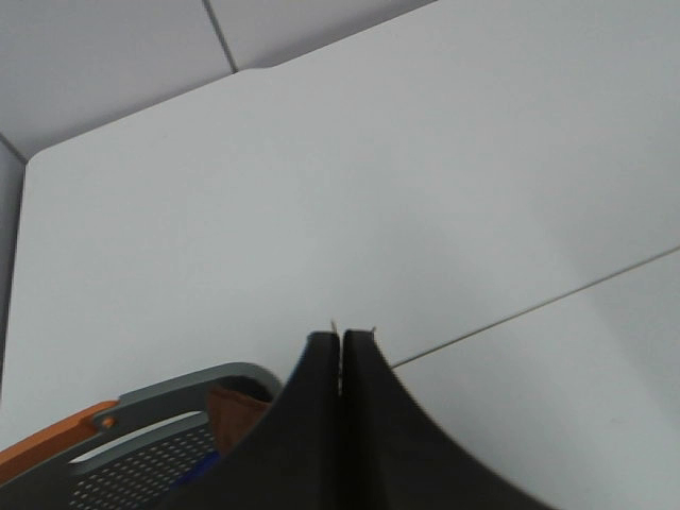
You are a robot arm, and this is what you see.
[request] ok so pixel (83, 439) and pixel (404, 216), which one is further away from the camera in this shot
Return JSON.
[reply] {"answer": "pixel (404, 216)"}
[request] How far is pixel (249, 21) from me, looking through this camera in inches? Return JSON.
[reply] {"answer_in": 34.2}
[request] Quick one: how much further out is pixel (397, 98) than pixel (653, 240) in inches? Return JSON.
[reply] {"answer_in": 8.9}
